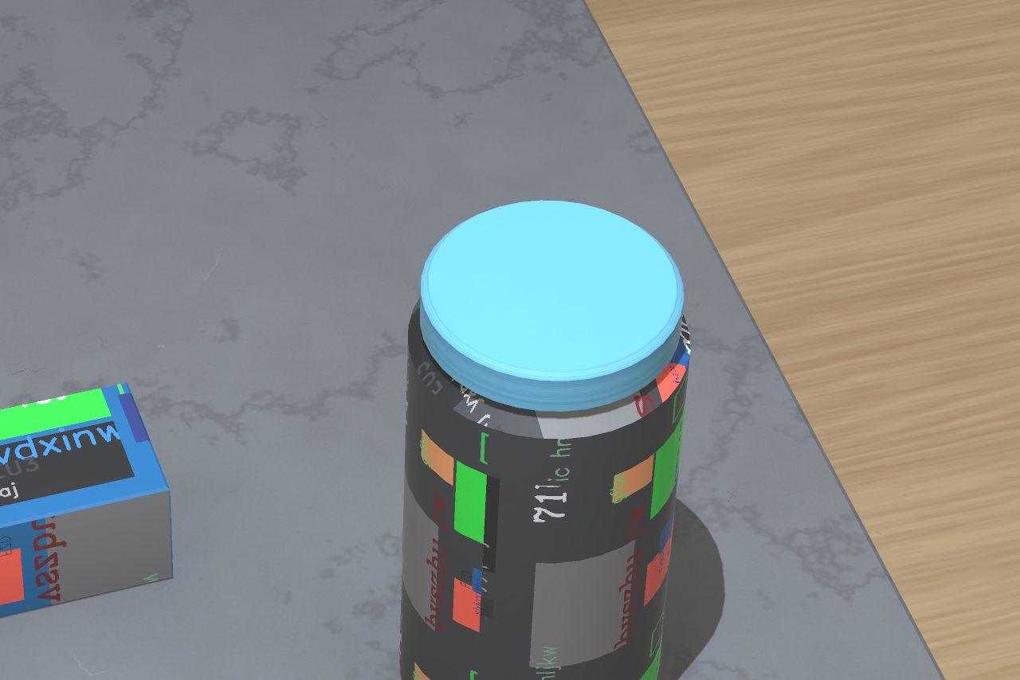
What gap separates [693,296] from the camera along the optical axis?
1206 mm

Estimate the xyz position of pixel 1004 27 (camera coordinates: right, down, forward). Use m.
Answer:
(0.349, -0.221, 2.654)

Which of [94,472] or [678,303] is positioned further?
[94,472]

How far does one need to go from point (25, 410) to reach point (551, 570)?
18.7cm

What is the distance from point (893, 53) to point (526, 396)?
1698mm

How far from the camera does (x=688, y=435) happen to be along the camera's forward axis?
45.70 inches

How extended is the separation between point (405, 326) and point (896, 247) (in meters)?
1.325

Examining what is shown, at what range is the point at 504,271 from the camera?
98.6cm

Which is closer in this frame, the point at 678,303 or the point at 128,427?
the point at 678,303

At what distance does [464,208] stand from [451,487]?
0.822ft

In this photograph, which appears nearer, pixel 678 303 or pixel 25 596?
pixel 678 303

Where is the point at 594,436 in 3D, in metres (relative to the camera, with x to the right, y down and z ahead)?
(0.022, 0.025, 0.972)

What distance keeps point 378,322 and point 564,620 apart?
0.652 ft

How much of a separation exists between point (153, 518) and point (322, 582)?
0.056 meters

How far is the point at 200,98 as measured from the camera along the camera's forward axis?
1.268m

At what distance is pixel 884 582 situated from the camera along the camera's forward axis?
1.120 metres

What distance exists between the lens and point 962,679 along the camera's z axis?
7.256 feet

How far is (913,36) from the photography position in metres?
2.643

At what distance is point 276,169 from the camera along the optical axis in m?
1.243

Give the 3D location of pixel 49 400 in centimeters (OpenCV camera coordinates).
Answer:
(-13.6, 1.8, 110.7)

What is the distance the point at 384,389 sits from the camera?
46.08 inches
